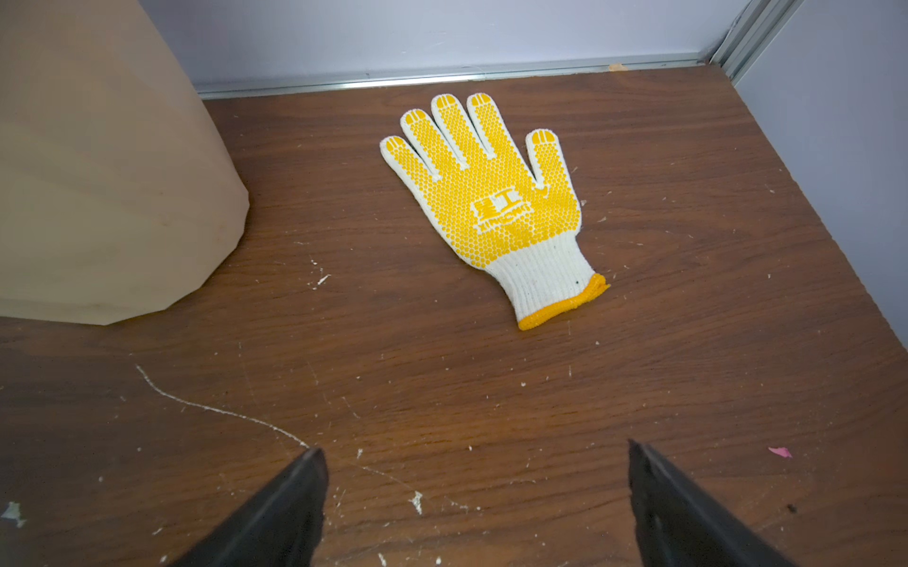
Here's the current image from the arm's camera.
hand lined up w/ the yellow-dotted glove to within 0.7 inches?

No.

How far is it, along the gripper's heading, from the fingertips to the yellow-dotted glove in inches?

7.8 inches.

